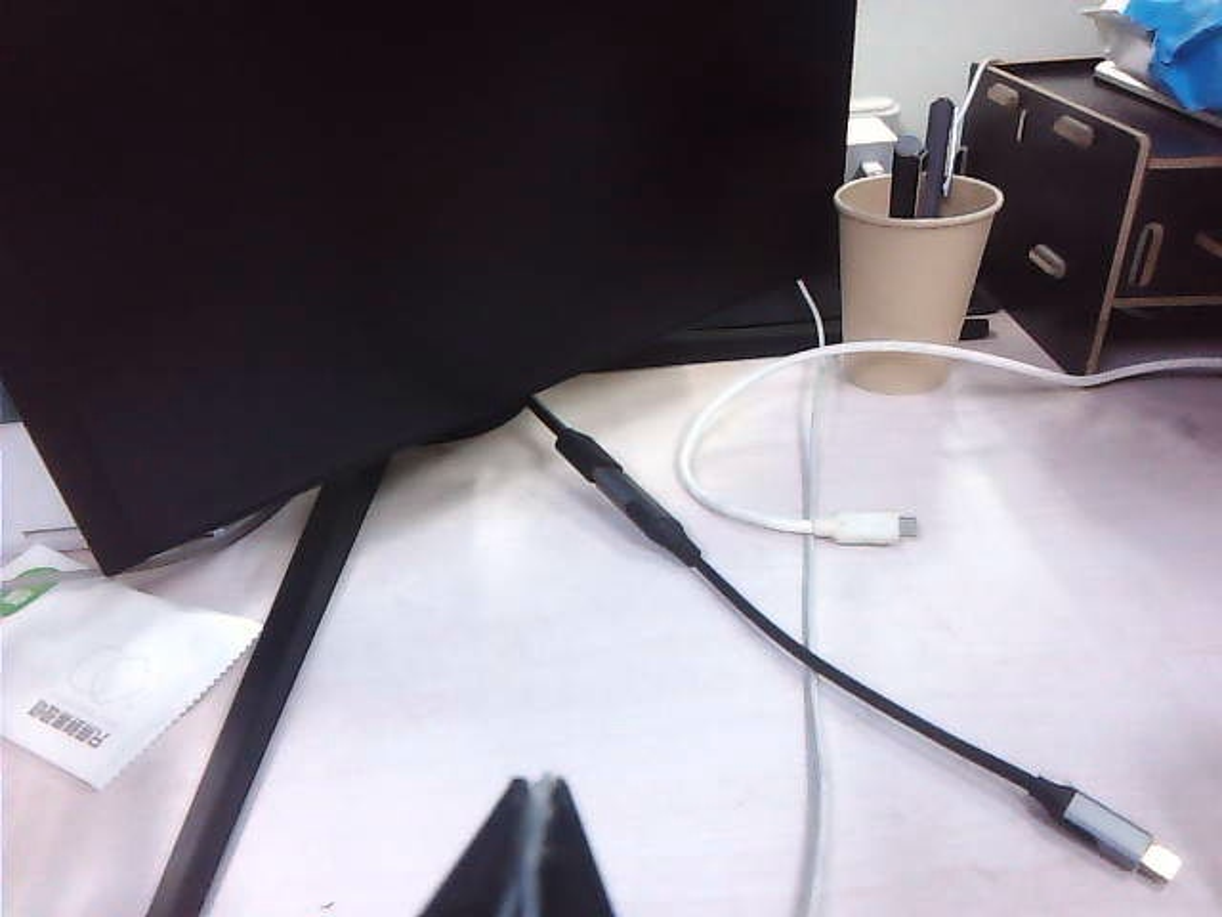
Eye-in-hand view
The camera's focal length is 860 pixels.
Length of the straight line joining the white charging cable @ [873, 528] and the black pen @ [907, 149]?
166 mm.

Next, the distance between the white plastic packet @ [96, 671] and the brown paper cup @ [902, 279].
366 mm.

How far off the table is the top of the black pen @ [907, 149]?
122 mm.

